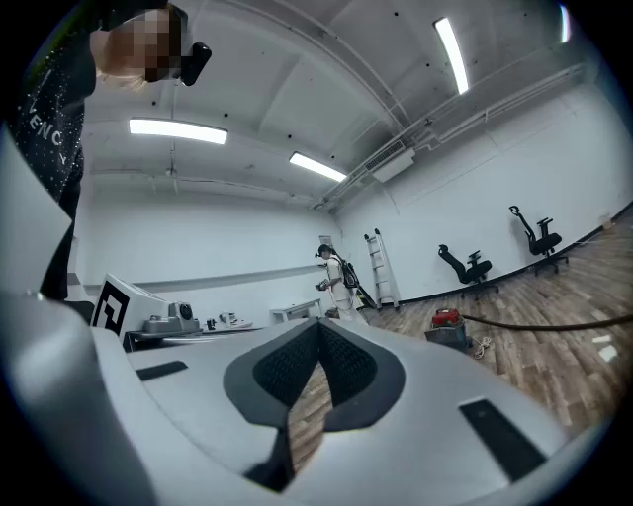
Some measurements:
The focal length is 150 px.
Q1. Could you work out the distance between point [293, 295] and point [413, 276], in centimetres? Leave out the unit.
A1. 281.2

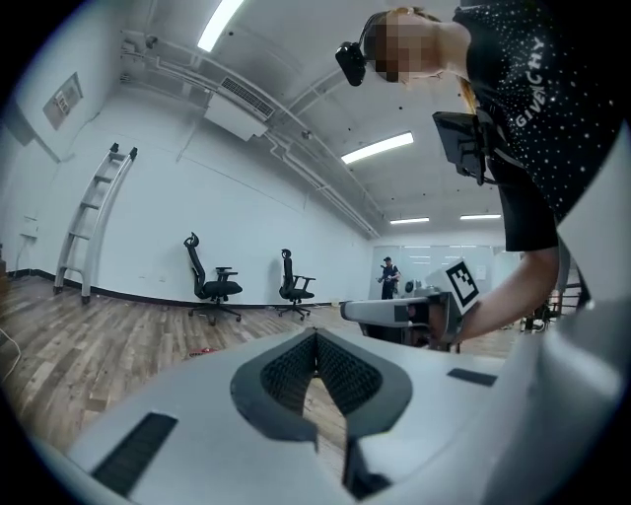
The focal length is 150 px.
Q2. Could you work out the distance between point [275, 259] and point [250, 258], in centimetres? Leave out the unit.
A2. 53.7

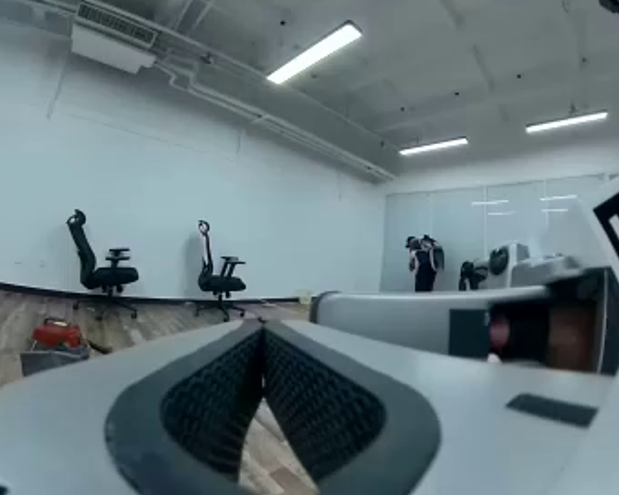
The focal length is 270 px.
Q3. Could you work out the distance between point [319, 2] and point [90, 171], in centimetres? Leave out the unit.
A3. 349.2

